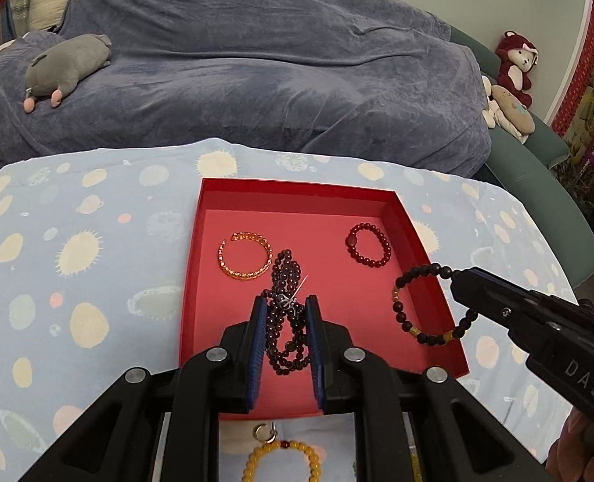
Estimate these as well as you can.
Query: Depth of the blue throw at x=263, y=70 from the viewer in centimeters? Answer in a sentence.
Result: Its depth is about 80.5cm.
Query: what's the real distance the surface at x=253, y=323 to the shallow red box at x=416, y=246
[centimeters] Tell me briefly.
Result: About 24.5cm, straight-line.
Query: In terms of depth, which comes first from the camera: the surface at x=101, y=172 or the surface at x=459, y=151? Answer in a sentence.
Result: That's the surface at x=101, y=172.
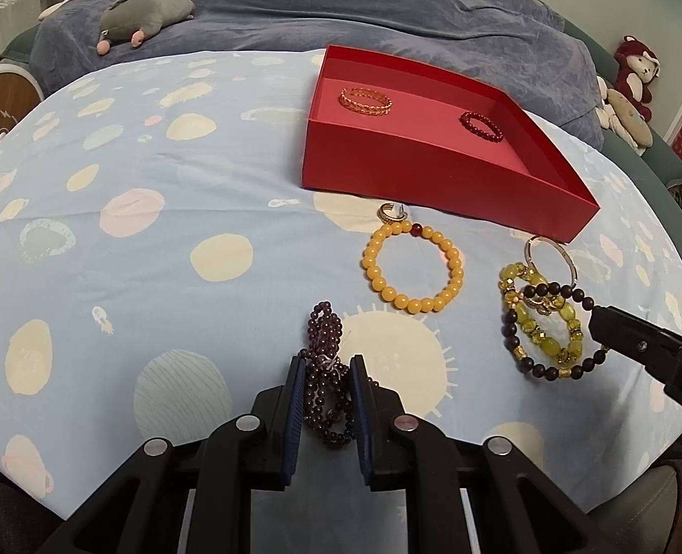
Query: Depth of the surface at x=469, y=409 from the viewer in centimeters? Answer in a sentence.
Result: Its depth is about 13.1cm.
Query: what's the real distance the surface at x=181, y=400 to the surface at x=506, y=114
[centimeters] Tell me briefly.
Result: About 44.0cm, straight-line.
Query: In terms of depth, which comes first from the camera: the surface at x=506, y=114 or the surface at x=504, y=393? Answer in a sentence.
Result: That's the surface at x=504, y=393.
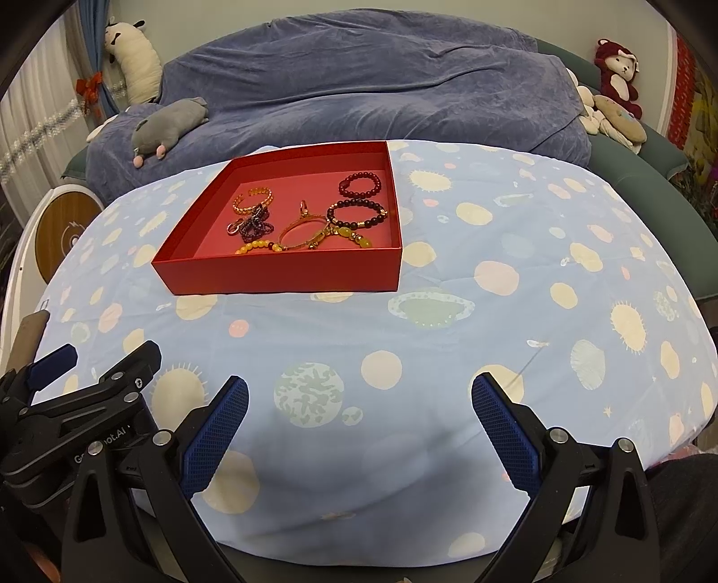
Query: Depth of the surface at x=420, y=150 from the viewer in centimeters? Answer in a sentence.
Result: Its depth is about 43.5cm.
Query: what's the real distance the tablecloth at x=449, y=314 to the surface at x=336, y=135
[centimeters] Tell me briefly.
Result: About 81.7cm, straight-line.
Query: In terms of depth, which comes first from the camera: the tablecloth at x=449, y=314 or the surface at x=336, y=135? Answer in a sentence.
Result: That's the tablecloth at x=449, y=314.
